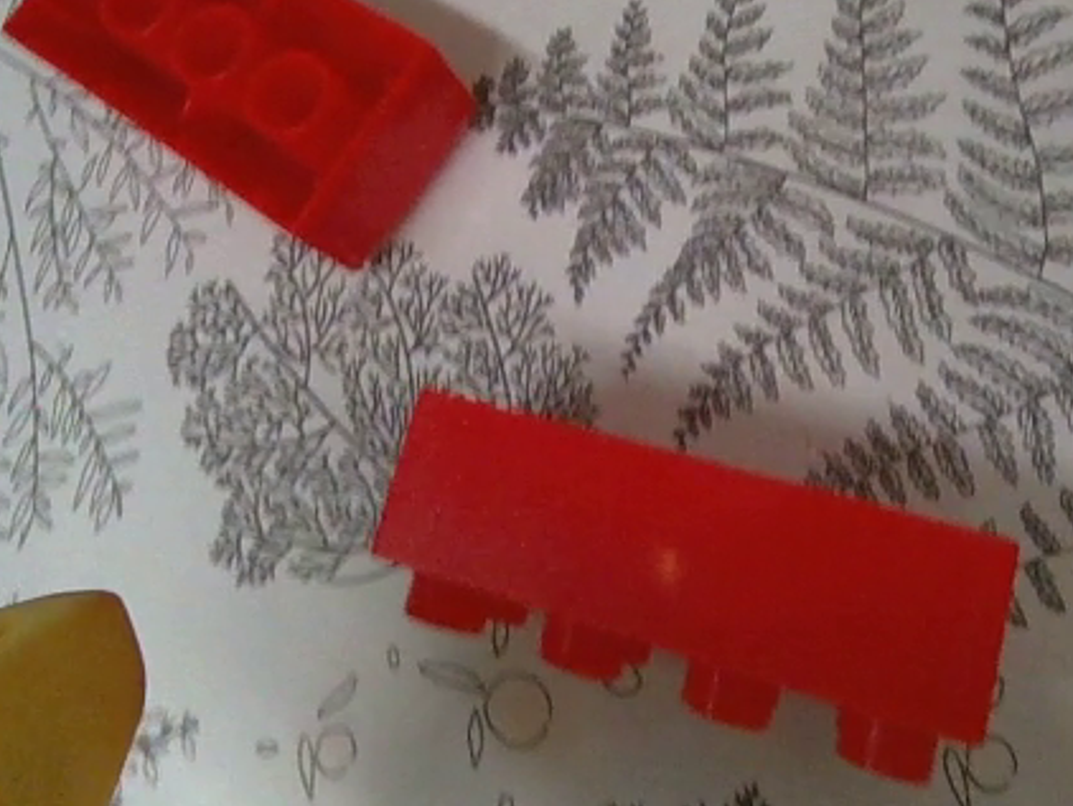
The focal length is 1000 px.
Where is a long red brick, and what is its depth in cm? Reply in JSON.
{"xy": [703, 580], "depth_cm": 9.8}
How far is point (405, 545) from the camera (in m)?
0.105
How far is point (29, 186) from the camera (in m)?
0.167
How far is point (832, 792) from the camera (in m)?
0.118
